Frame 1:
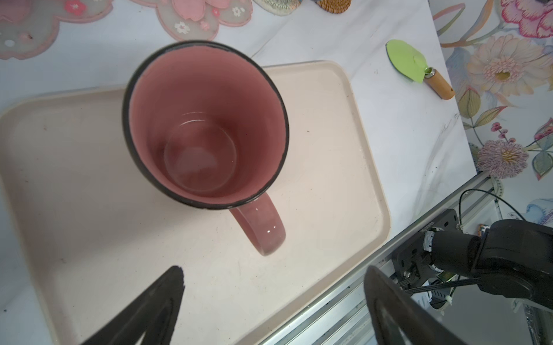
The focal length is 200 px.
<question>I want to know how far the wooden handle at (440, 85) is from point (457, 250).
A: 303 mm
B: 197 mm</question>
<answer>A</answer>
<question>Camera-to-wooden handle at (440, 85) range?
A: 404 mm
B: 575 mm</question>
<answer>A</answer>
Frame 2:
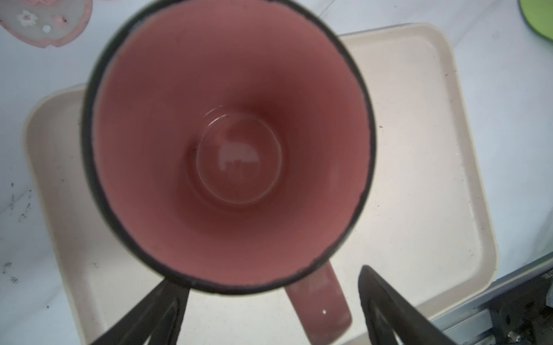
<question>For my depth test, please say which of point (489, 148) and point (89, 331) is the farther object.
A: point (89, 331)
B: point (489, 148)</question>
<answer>B</answer>
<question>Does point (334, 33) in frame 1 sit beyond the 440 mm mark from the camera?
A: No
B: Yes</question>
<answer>A</answer>
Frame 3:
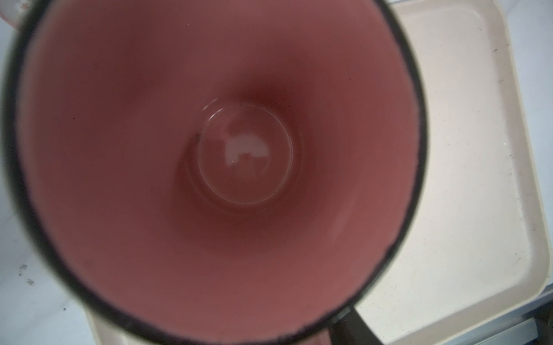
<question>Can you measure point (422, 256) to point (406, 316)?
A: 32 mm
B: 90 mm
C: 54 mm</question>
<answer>C</answer>
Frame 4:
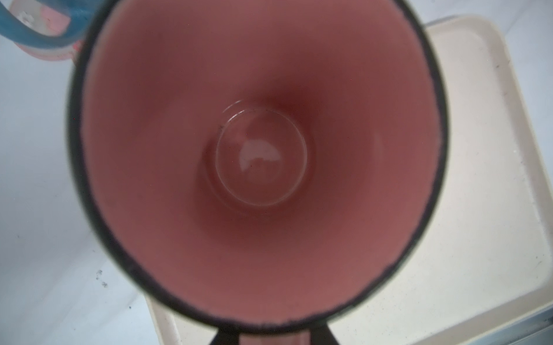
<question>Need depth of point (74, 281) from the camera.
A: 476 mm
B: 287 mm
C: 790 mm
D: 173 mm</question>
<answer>D</answer>
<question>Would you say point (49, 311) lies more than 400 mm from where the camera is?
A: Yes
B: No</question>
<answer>B</answer>
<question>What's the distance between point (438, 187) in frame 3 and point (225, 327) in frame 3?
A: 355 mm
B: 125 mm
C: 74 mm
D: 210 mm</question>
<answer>D</answer>
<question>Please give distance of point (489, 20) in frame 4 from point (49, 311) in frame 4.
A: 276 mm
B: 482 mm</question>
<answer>B</answer>
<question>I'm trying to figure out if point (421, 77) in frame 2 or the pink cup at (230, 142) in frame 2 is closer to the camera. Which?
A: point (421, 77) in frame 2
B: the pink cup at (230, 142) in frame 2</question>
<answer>B</answer>
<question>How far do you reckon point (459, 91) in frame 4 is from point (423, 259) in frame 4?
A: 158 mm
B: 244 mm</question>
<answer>A</answer>
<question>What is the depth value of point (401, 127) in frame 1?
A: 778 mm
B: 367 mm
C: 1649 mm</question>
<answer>B</answer>
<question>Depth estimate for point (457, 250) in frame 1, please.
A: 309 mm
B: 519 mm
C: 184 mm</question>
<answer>A</answer>
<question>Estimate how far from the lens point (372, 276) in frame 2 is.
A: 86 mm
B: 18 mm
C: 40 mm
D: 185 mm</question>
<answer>A</answer>
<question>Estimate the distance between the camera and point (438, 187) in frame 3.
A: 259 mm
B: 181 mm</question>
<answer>B</answer>
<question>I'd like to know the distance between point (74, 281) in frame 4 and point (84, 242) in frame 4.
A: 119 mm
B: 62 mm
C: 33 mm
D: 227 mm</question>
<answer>C</answer>
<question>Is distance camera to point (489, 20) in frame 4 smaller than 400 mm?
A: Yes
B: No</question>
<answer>A</answer>
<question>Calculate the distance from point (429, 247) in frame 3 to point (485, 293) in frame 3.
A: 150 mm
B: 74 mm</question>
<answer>B</answer>
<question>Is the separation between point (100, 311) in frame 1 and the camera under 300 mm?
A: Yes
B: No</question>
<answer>A</answer>
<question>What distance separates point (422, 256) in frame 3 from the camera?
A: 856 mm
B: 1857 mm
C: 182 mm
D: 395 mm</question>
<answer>C</answer>
